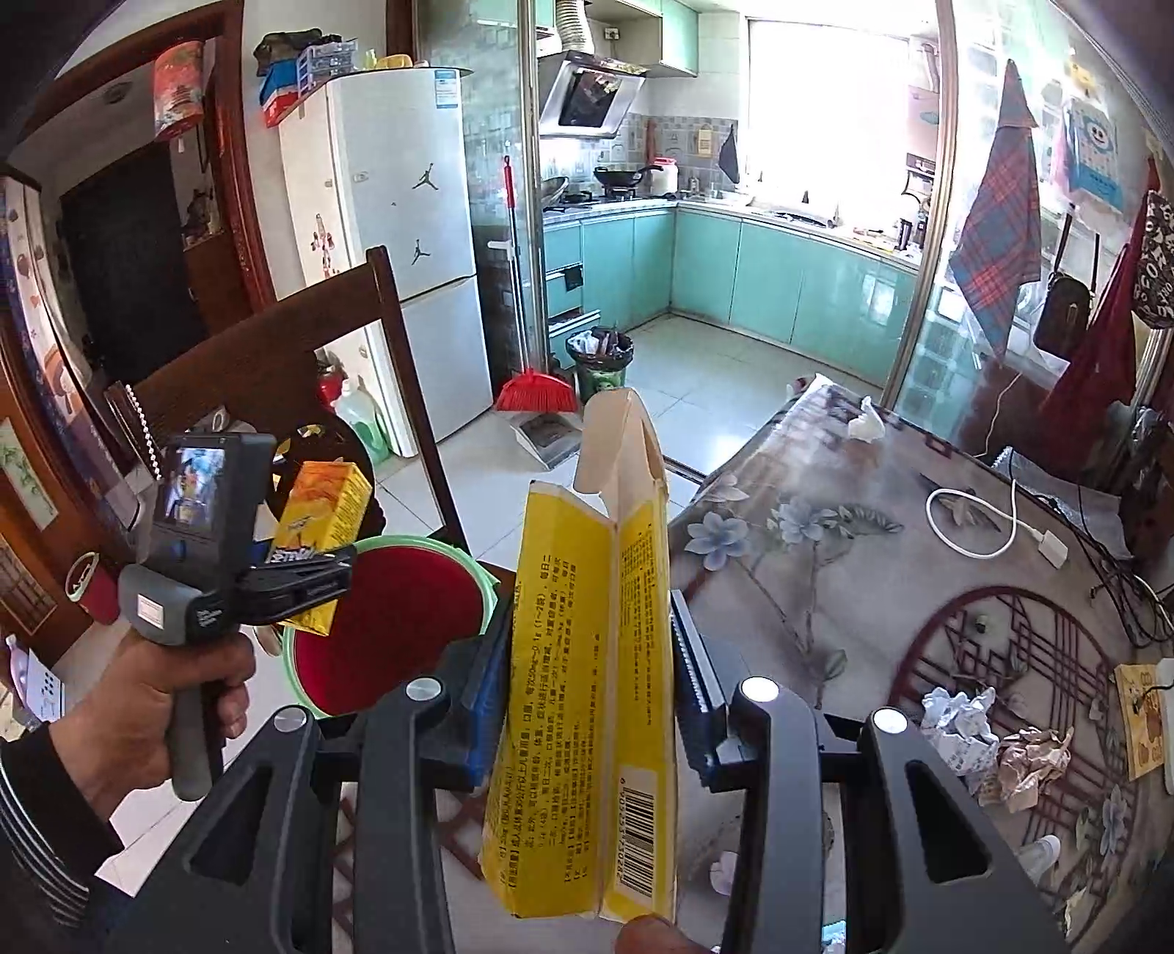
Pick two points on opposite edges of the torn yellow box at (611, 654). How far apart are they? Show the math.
Real size ≈ 3.4 cm
Edges: (512, 653), (671, 655)
Size in pixels = √((671 - 512)² + (655 - 653)²) = 159 px
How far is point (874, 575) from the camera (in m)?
0.348
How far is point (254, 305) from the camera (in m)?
1.448
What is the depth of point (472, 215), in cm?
148.0
